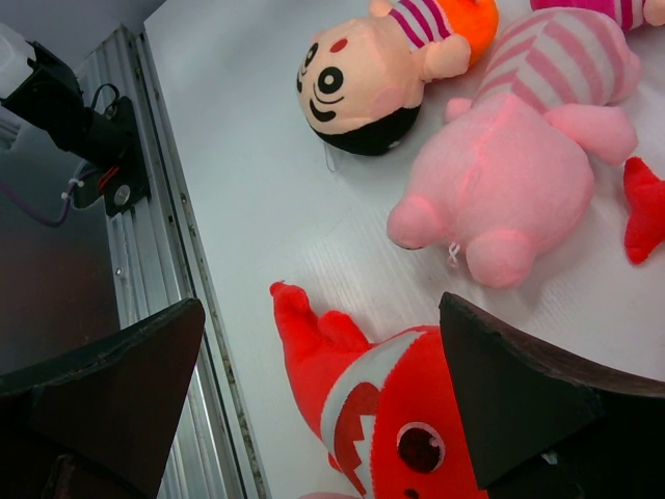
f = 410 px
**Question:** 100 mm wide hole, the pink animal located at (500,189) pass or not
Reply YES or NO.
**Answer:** NO.

